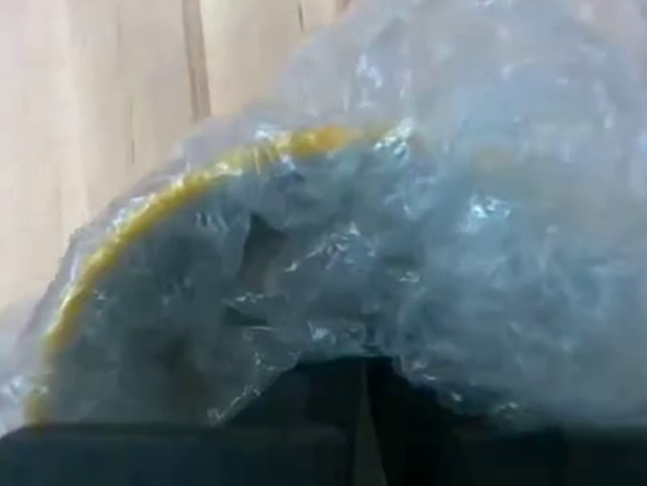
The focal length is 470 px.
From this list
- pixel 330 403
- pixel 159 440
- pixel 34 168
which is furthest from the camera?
pixel 34 168

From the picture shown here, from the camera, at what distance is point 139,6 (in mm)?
158

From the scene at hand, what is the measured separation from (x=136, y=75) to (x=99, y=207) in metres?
0.046

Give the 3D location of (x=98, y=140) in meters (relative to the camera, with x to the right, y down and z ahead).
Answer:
(-0.074, -0.034, 0.153)

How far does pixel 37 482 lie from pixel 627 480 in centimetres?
4.4

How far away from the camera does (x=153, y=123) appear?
0.156 meters

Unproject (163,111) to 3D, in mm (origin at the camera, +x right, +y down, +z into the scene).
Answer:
(-54, -44, 156)

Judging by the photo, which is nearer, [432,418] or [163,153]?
[432,418]

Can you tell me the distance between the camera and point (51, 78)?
152mm

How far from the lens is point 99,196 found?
15.1 centimetres

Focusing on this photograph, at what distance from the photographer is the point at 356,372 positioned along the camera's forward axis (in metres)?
0.075

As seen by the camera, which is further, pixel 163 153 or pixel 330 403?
pixel 163 153

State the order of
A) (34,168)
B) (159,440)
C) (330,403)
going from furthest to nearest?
(34,168) → (330,403) → (159,440)

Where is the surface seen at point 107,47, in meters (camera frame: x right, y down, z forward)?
(-0.073, -0.066, 0.155)

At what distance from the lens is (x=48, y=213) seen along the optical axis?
0.149 metres

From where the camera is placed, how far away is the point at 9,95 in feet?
0.491

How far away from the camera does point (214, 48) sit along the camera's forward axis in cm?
16.0

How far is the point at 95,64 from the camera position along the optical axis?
154mm

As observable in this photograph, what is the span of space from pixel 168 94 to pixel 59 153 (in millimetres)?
40

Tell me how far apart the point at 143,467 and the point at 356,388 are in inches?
1.66

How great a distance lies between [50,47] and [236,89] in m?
0.063

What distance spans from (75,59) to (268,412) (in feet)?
0.480
